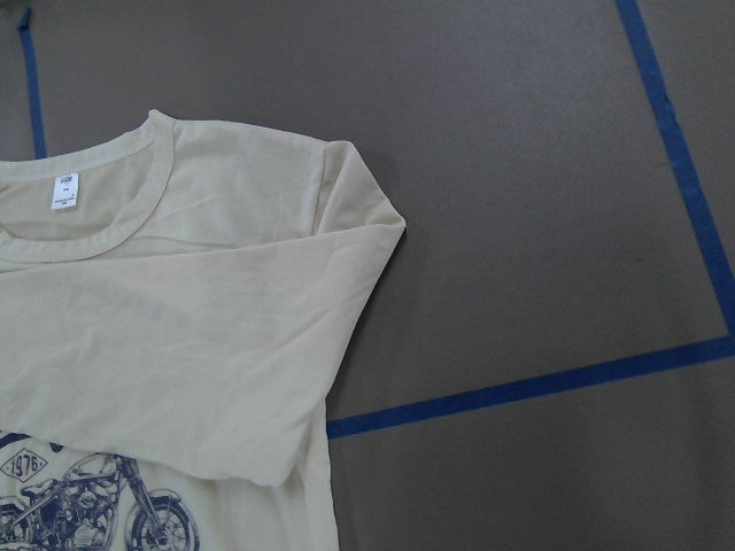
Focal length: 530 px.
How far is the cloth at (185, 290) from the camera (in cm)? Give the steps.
Real size ~ 23.6 cm
Edge pixels: (151, 485), (215, 120)
Size in pixels = sqrt((215 - 151)**2 + (485 - 120)**2) = 371 px
Depth = focal length * real size / size in pixels = 530 * 23.6 / 371 = 33.7 cm
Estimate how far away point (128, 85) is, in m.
0.378
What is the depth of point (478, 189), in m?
0.301
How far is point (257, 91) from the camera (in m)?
0.349
